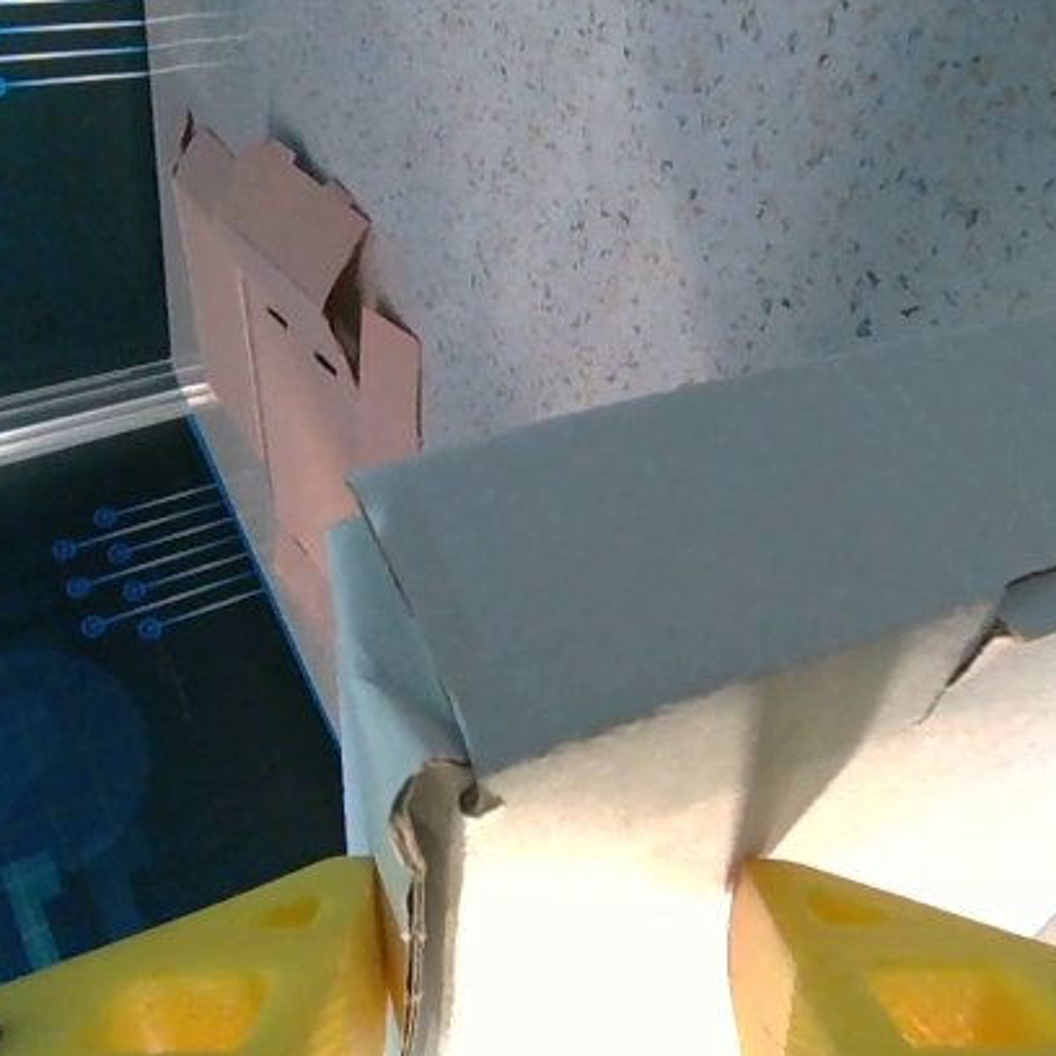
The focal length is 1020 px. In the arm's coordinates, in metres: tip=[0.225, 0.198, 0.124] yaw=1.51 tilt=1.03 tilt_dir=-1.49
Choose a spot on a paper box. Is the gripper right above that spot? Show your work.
Paper box: pixel (896, 619)
Spot straight below the gripper: (567, 917)
Offset right in the picture ≈ 0.014 m
Offset up in the picture ≈ 0.036 m
Picture right, in the arm's axes = (cos(yaw), sin(yaw)) = (cos(1.51), sin(1.51)) = (0.061, 0.998)
Picture up, in the arm's axes = (-sin(yaw), cos(yaw)) = (-0.998, 0.061)
Move = offset right × picture right + offset up × picture up = 0.014 × (0.061, 0.998) + 0.036 × (-0.998, 0.061) = (-0.035, 0.016) m
Target = tip + move = (0.225, 0.198) + (-0.035, 0.016) = (0.190, 0.214) m
Distance to move = √((-0.035)² + 0.016²) = 0.038 m
Lined up (within 0.02 m)? 0.038 ≥ 0.02, so no
